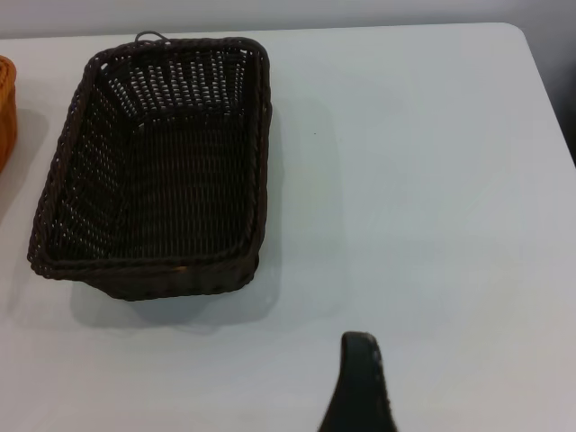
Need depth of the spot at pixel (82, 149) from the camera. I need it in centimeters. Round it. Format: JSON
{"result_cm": 52}
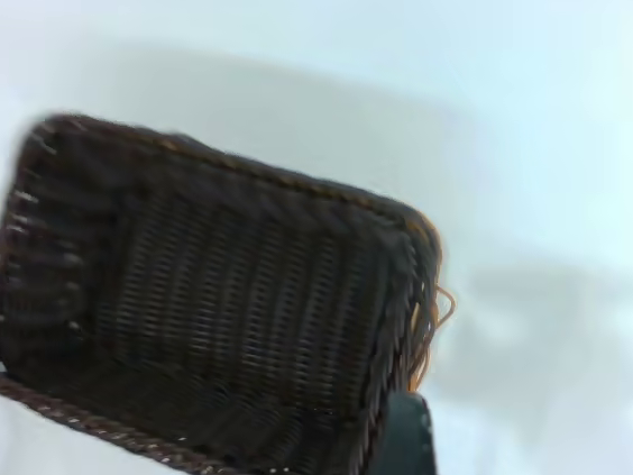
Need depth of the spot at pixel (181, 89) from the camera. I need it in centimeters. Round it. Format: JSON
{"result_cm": 59}
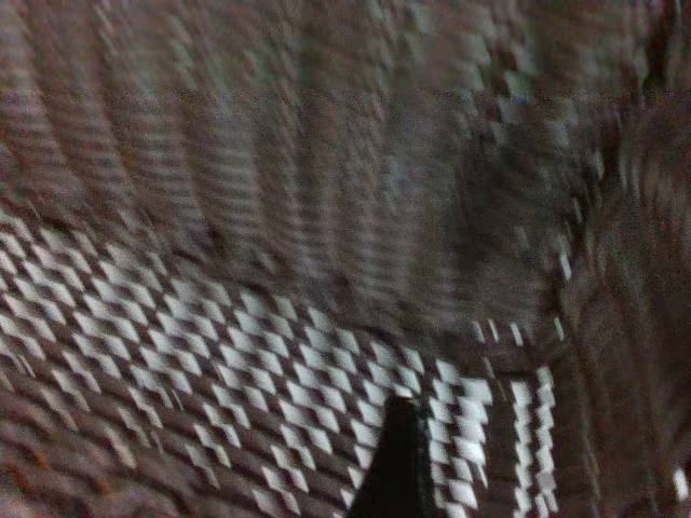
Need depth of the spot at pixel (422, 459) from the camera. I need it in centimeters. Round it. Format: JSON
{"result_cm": 10}
